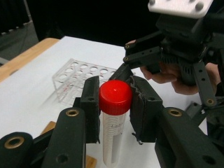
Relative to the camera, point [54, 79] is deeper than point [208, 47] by 0.127 metres.
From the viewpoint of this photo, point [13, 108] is 0.327 metres away.
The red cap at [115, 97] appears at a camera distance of 0.089 metres.
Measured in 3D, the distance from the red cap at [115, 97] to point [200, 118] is 0.103 metres.
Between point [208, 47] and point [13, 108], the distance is 0.376 metres.
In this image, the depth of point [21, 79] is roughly 0.402 metres.
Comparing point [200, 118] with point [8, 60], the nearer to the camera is point [200, 118].
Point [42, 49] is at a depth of 0.564 metres.
